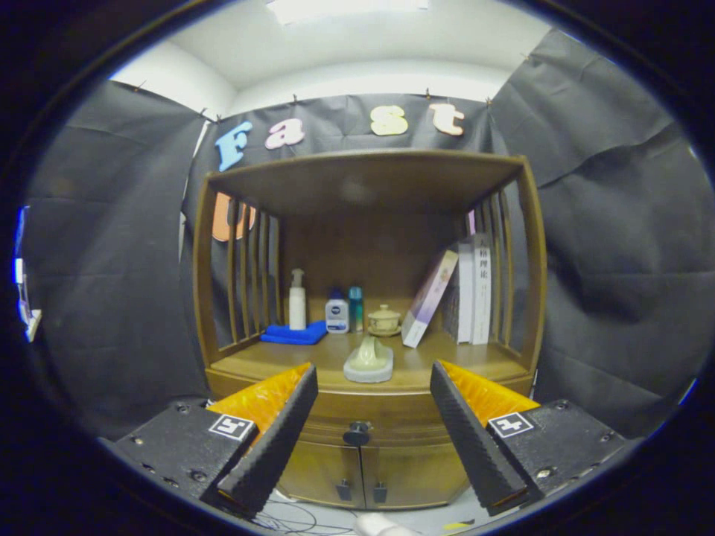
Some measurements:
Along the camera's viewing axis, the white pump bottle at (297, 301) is 24.4 in out.
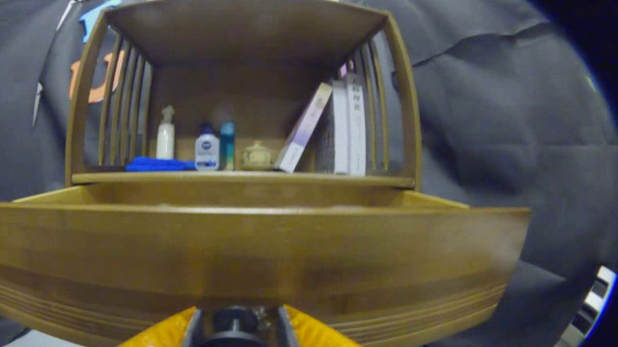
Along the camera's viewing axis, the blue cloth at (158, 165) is 19.0 in out.
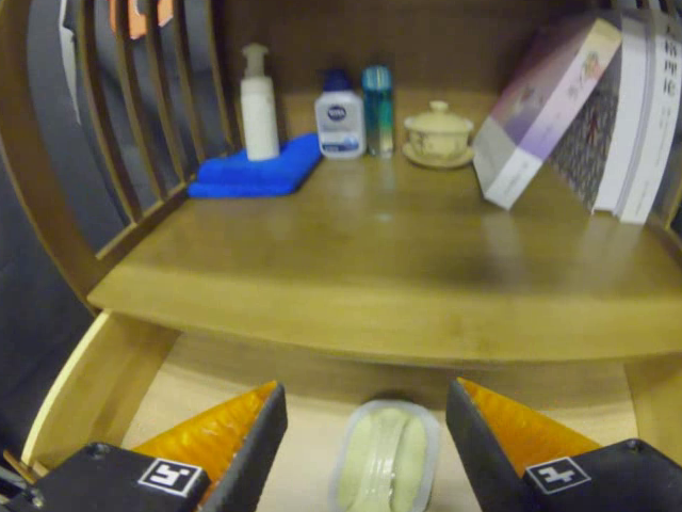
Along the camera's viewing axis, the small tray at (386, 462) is 7.8 in out.
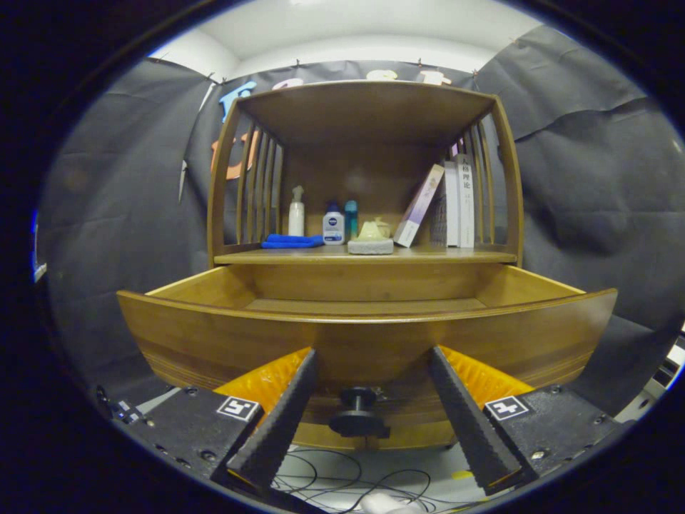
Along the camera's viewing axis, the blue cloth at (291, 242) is 21.8 in out.
